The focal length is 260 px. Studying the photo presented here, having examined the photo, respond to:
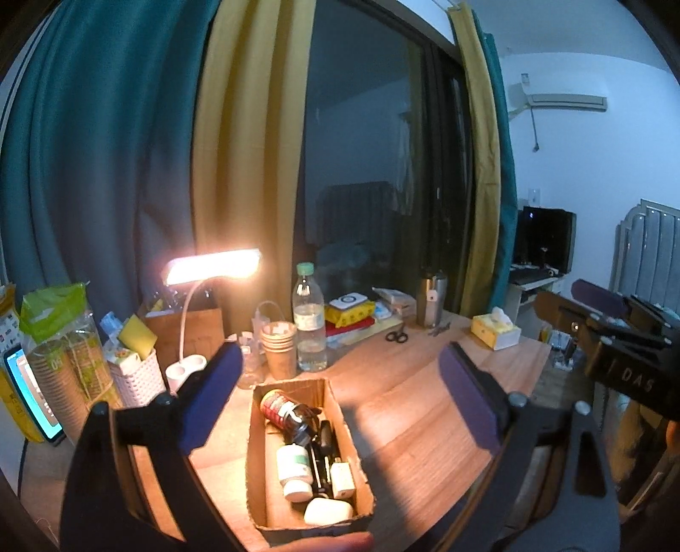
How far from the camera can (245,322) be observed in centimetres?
62.7

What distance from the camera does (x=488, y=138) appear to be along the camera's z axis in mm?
1035

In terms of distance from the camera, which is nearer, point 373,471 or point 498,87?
point 373,471

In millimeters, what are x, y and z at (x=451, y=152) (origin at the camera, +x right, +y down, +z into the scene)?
(600, -644, 1174)

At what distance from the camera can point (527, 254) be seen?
1554mm

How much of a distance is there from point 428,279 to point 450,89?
1.244 m

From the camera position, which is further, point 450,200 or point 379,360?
point 450,200

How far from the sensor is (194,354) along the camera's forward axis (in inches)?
17.96

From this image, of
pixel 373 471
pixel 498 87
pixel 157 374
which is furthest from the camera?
pixel 498 87

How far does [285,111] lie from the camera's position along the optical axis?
51.5cm

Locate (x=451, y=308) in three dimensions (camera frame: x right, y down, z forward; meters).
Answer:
(0.623, 0.184, 1.316)

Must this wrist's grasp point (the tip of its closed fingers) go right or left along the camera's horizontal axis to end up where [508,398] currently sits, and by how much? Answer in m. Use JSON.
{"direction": "right", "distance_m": 0.059}

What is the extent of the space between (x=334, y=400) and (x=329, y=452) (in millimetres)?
81

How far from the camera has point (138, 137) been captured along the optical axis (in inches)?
14.77

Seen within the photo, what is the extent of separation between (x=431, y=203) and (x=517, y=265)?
853 millimetres

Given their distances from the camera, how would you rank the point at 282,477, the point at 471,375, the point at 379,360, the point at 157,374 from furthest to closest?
1. the point at 379,360
2. the point at 157,374
3. the point at 282,477
4. the point at 471,375

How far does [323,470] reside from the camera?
0.893ft

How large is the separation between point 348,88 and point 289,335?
2.932 ft

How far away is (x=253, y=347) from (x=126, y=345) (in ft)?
0.791

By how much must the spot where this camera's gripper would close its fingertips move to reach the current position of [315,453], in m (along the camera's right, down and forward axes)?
(-0.029, 0.212, 0.170)

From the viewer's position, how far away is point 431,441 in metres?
0.331

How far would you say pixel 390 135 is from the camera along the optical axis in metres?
1.052

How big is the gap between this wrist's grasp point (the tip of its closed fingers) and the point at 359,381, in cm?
42.3

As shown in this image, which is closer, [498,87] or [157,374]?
[157,374]

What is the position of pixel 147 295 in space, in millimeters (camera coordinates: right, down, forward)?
(-413, 44, 459)

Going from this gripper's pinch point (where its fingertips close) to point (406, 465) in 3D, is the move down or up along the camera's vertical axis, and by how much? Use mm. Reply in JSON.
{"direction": "down", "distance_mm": 239}

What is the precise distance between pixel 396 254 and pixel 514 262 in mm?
1056
